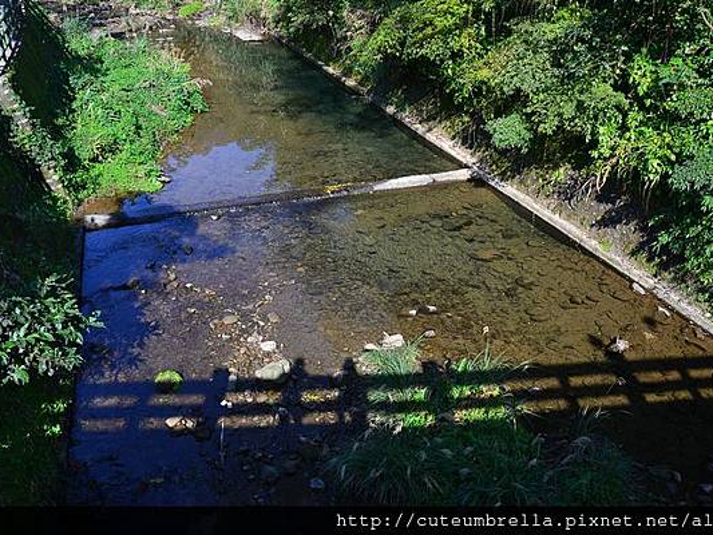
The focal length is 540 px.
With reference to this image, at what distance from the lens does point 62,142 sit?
45.1ft

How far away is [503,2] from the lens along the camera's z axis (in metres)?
13.7

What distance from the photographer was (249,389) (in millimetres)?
7955

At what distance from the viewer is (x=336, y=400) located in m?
7.75

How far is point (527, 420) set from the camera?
7355 millimetres

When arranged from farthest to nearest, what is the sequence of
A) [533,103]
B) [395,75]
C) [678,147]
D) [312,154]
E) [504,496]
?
[395,75], [312,154], [533,103], [678,147], [504,496]

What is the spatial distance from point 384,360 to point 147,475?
3.49 m

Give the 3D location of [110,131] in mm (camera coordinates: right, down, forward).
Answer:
(-6844, -3777, 15216)

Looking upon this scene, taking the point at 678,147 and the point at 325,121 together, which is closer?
the point at 678,147

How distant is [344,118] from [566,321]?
1211 centimetres

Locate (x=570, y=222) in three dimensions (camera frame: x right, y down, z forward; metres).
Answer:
(4.63, -0.97, 11.75)

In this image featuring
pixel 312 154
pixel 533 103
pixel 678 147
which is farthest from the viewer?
pixel 312 154

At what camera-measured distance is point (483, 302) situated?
9785 millimetres

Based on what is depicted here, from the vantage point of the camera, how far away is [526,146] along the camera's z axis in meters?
12.6

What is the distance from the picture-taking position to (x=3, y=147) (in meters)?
11.4

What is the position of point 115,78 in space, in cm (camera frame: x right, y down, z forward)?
(-849, -668, 1929)

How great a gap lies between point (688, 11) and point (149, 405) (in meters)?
10.7

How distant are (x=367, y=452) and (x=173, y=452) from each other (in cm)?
257

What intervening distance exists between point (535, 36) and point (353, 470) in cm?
1005

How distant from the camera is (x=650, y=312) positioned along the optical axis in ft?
30.4

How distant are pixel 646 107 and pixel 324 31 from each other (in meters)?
18.6

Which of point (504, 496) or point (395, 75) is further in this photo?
point (395, 75)

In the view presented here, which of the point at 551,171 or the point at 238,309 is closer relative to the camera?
the point at 238,309
